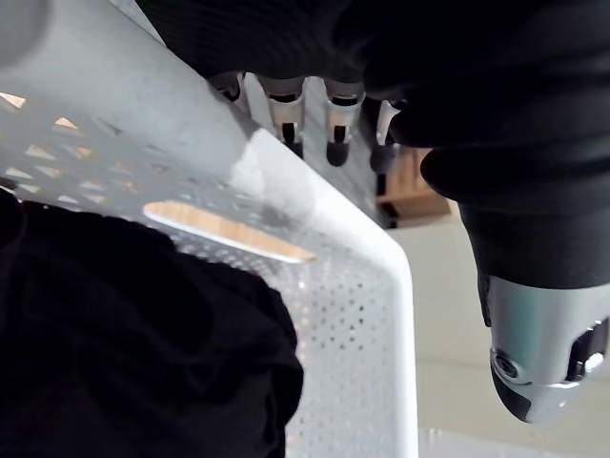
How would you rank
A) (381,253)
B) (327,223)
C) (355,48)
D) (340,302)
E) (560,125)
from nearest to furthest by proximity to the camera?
(560,125)
(355,48)
(327,223)
(381,253)
(340,302)

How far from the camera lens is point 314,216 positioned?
0.139m

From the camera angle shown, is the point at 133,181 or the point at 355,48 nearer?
the point at 355,48

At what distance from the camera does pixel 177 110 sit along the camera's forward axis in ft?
0.264

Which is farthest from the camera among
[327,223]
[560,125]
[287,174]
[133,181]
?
[327,223]

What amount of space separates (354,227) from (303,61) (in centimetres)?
9.6

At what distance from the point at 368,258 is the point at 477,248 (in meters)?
0.113

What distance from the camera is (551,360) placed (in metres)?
0.073

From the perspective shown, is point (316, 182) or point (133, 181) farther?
point (316, 182)

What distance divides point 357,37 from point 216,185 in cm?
6.4

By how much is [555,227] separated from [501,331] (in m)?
0.036

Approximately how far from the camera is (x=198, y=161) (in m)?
0.092

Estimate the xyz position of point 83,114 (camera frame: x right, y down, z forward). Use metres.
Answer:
(-0.056, -0.030, 0.070)

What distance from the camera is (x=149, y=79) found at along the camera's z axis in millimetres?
73

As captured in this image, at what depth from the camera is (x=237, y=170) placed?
0.100 meters

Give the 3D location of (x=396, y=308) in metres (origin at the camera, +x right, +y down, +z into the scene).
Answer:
(0.061, 0.053, 0.208)

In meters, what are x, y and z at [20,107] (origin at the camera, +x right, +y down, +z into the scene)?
(-0.067, -0.029, 0.065)

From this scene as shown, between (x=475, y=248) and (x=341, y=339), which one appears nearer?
(x=475, y=248)

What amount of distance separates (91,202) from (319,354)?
17.9cm

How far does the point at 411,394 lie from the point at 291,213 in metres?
0.156

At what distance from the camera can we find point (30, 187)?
9.3cm

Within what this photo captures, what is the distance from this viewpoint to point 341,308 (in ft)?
0.738

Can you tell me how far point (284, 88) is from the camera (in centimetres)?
11.2
